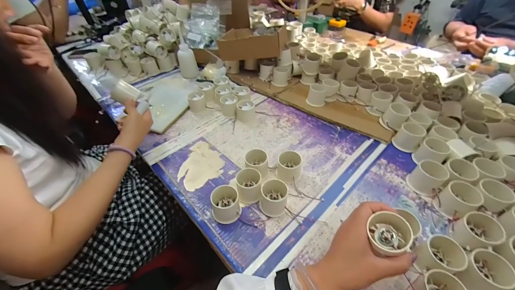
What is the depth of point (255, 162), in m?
0.466
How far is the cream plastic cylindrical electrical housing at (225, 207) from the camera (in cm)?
42.6
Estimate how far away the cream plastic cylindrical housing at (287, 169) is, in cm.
48.2
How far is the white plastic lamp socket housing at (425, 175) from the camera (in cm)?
44.7
